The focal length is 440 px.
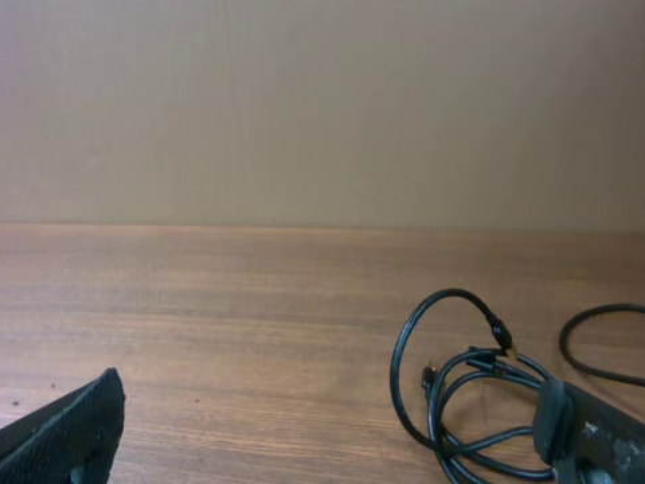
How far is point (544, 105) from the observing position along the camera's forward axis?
0.53m

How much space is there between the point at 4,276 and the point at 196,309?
0.29 m

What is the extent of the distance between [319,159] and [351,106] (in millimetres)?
84

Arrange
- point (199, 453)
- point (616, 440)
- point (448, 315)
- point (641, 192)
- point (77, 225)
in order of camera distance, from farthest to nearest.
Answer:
point (77, 225), point (641, 192), point (448, 315), point (199, 453), point (616, 440)

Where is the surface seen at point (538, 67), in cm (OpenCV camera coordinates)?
(26.1, -21.1, 51.5)

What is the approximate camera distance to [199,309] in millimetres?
465

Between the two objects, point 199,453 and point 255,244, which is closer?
point 199,453

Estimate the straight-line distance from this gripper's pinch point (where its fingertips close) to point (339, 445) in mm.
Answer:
236

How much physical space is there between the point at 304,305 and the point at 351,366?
0.346 feet

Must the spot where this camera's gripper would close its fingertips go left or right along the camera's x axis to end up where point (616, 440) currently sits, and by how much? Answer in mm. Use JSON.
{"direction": "right", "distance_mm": 46}

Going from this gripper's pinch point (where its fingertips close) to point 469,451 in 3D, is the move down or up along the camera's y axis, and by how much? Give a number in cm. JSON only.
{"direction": "down", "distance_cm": 10.5}

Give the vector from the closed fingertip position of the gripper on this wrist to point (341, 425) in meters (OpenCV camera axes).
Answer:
(0.012, 0.100, 0.225)

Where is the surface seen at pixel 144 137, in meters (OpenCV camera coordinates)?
(-0.256, -0.150, 0.633)

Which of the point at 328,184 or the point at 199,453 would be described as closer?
the point at 199,453

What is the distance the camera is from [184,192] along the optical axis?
66.1 cm

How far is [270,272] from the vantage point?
0.53 metres

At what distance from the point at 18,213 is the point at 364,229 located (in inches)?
22.34

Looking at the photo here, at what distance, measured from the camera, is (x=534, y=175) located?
1.868ft

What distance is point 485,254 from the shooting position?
0.54 metres

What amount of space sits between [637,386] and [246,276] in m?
0.40

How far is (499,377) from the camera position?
332mm

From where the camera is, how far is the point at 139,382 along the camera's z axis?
371 mm

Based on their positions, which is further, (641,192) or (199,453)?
(641,192)

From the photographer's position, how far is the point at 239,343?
1.352 feet

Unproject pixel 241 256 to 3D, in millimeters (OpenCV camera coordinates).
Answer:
(-106, 18, 575)

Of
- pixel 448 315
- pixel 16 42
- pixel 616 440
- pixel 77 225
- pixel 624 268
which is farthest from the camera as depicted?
pixel 77 225

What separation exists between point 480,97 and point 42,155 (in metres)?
0.64
